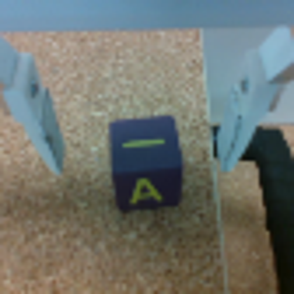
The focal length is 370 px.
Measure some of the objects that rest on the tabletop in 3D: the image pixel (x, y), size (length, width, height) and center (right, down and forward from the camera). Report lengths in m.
dark blue cube: [145, 152]; [0.034, 0.033, 0.039]; [-0.001, 0.010, 0.195] m

